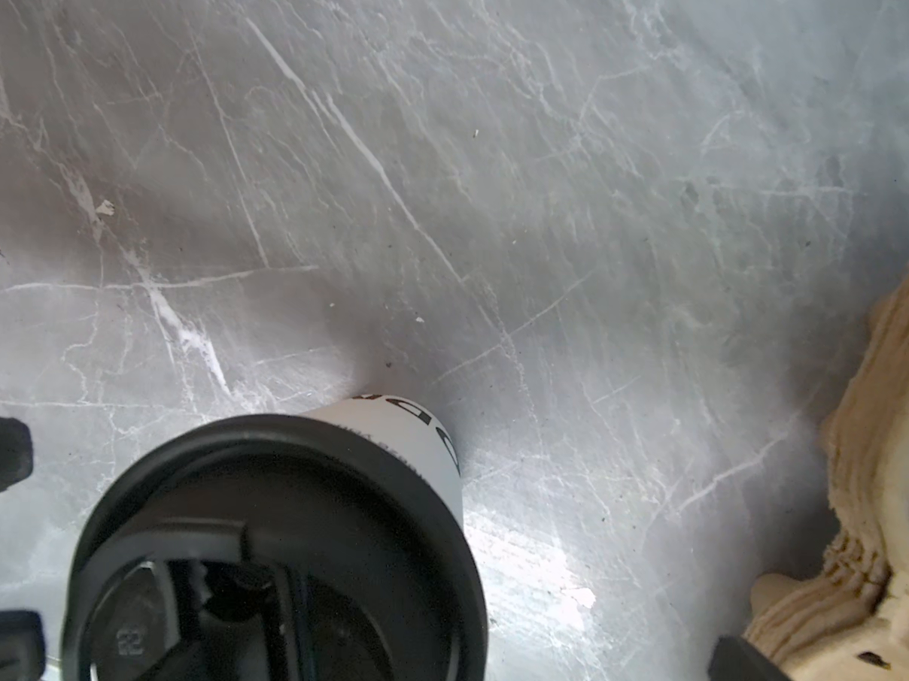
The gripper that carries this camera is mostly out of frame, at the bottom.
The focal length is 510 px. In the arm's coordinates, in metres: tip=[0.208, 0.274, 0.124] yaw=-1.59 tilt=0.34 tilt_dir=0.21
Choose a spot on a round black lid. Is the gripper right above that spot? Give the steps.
Round black lid: at (363, 529)
Spot straight below the gripper: (466, 650)
Error right in the picture ≈ -0.018 m
Error up in the picture ≈ 0.025 m
Picture right, in the arm's axes = (cos(yaw), sin(yaw)) = (cos(-1.59), sin(-1.59)) = (-0.019, -1.000)
Picture up, in the arm's axes = (-sin(yaw), cos(yaw)) = (1.000, -0.019)
Move = error right × picture right + error up × picture up = -0.018 × (-0.019, -1.000) + 0.025 × (1.000, -0.019) = (0.025, 0.018) m
Goal = tip + move = (0.208, 0.274) + (0.025, 0.018) = (0.233, 0.292) m
Length of the move = √(0.025² + 0.018²) = 0.031 m
Lined up (within 0.02 m)? 0.031 ≥ 0.02, so no
